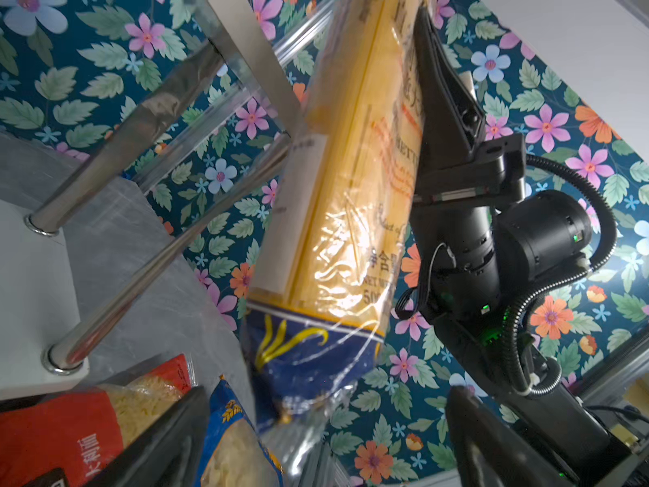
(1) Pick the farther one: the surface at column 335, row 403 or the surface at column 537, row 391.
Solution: I'd go with the surface at column 537, row 391.
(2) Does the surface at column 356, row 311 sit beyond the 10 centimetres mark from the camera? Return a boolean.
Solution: False
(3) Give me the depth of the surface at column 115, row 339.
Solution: It's roughly 37.4 centimetres from the lens.
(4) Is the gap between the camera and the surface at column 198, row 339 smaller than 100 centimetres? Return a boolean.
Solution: True
